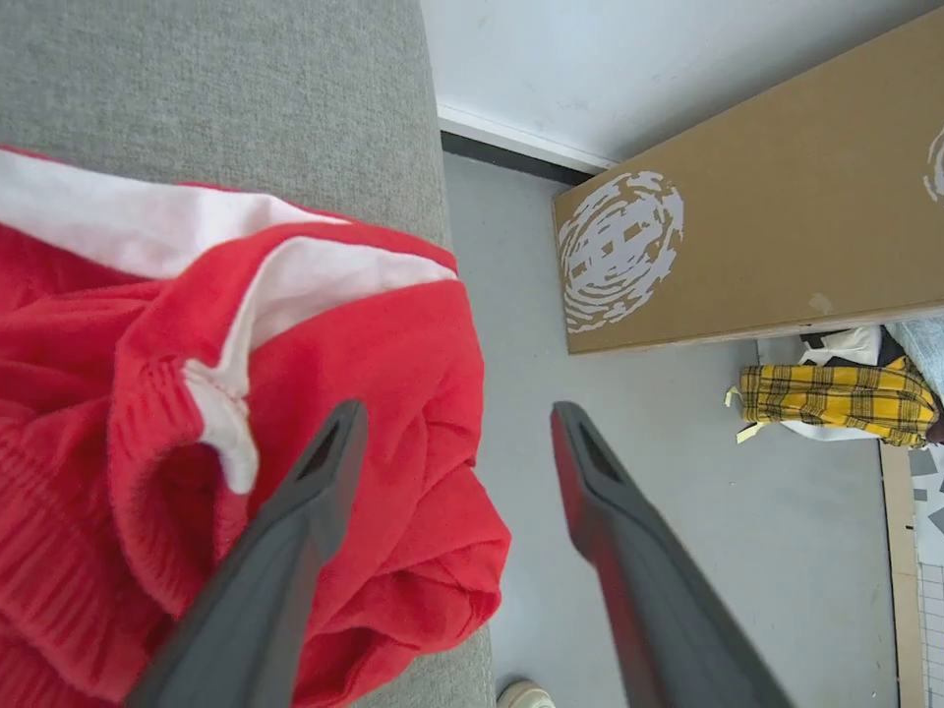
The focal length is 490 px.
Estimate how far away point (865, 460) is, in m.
1.229
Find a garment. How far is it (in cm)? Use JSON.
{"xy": [874, 399], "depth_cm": 81.4}
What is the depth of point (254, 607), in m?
0.063
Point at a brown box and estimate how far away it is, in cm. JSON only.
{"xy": [869, 200], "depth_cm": 43.5}
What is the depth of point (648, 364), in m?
0.815
